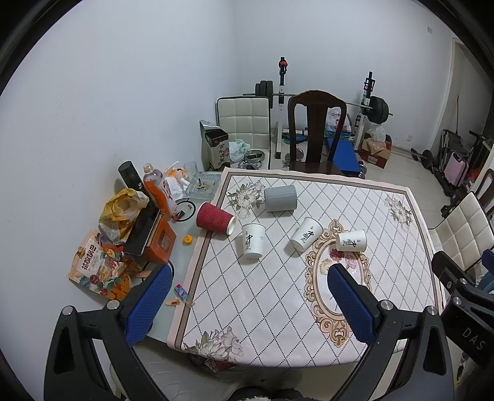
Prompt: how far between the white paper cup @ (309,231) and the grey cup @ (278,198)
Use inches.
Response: 5.9 in

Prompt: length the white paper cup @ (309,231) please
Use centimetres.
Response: 10.2 cm

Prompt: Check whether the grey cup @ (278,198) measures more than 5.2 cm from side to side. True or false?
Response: true

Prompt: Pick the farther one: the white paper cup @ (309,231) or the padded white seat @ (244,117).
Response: the padded white seat

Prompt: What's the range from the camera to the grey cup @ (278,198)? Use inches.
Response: 23.8 in

